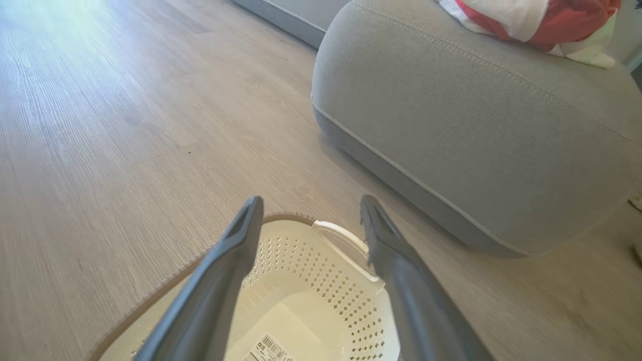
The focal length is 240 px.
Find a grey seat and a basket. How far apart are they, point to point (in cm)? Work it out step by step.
Grey seat: pixel (491, 126), depth ≈ 35.1 cm
Basket: pixel (313, 311), depth ≈ 38.3 cm
Difference in the image plane ≈ 38.9 cm
Depth difference = 38.3 − 35.1 = 3.2 cm
Total distance = √(difference in the image plane² + depth difference²) = √(38.9² + 3.2²) = 39.0 cm
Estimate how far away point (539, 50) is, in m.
0.337
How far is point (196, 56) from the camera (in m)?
0.877
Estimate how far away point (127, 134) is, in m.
0.572
